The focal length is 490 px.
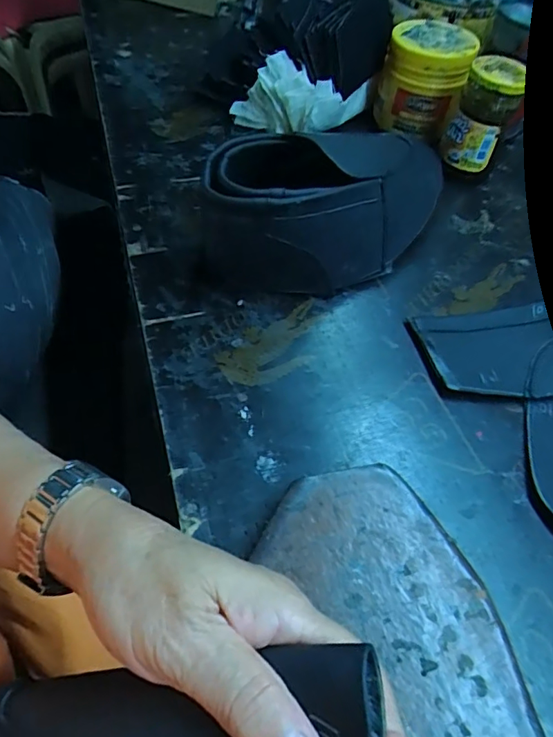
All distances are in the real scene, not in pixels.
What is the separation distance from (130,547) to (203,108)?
1.711 feet

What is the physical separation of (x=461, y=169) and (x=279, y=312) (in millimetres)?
265

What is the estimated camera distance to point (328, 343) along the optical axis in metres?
0.398

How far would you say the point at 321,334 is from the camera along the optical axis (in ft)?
1.322

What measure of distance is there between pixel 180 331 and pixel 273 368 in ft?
0.272

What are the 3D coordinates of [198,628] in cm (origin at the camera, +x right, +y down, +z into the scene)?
(-2.6, 8.8, 16.4)

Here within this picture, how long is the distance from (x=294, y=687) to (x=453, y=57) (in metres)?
0.526

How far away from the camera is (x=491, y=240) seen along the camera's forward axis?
18.81 inches

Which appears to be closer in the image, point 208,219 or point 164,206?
point 208,219

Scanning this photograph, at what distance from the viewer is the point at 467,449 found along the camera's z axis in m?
0.357

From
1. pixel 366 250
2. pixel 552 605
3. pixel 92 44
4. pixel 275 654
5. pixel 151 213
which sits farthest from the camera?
pixel 92 44

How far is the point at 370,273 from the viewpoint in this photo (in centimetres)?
43.3

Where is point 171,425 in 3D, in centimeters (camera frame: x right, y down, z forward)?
(-7.5, 4.1, 34.8)

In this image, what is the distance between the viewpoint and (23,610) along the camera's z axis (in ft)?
0.950

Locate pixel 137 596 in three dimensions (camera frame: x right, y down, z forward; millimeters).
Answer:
(-49, 81, 173)

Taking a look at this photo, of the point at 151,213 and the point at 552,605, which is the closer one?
the point at 552,605

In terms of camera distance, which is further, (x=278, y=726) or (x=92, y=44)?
(x=92, y=44)

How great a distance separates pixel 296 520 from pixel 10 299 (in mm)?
419

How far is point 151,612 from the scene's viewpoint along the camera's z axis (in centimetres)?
16.8

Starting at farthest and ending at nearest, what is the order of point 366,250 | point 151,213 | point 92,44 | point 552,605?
point 92,44
point 151,213
point 366,250
point 552,605

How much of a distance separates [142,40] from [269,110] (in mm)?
258

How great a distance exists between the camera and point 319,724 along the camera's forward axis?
0.513ft

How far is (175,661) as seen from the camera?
0.160 m
